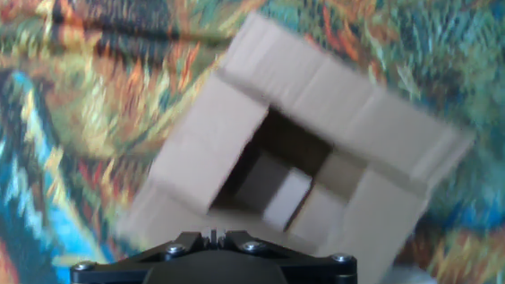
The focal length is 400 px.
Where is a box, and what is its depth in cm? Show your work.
Location: (286, 106)
Endpoints: (185, 116), (404, 239)
Size in the image = √((404 - 185)² + (239 - 116)²) = 251 px
True size ≈ 20.3 cm
Distance from the camera = focal length · true size / size in the image = 400 · 20.3 / 251 = 32.4 cm
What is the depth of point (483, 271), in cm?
46.5
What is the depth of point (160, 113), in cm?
46.9
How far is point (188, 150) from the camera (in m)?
0.326
